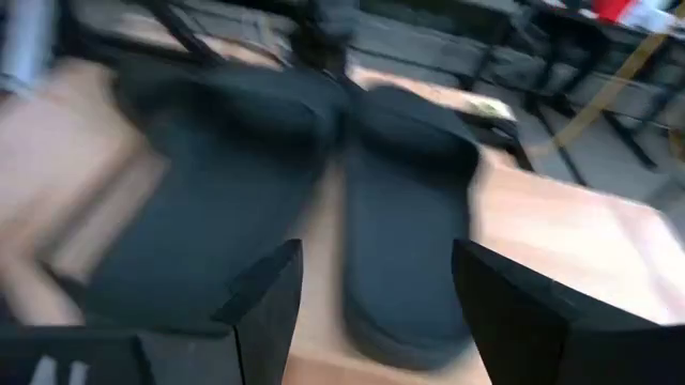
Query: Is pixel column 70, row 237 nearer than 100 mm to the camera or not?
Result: no
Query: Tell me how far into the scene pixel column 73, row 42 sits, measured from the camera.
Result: approx. 50.3 cm
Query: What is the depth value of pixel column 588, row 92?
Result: approx. 279.1 cm
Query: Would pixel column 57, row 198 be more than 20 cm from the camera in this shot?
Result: yes
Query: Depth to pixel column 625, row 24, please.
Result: approx. 186.7 cm
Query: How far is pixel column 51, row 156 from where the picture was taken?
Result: approx. 38.8 cm
